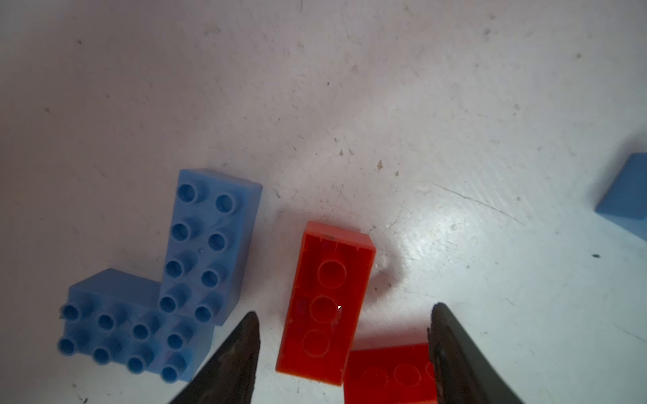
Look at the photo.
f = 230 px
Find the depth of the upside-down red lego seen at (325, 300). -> 10.5 centimeters
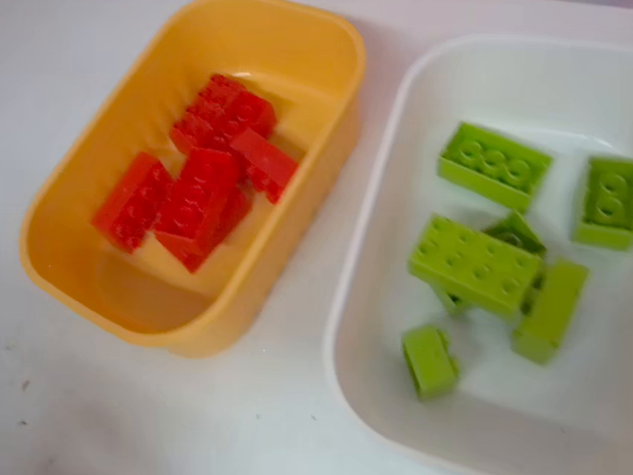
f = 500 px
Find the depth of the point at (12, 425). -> 33.0 centimeters
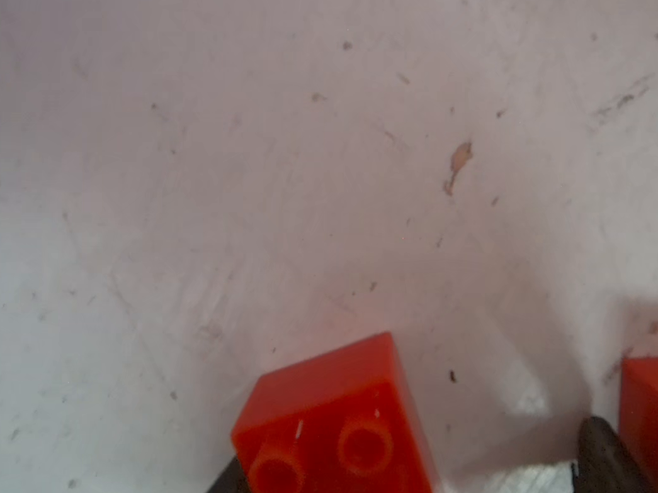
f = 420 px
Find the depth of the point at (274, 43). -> 8.4 centimeters
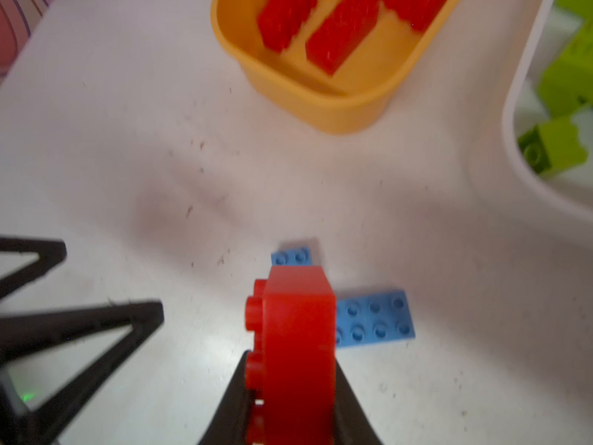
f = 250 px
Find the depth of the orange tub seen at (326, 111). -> 18.3 centimeters
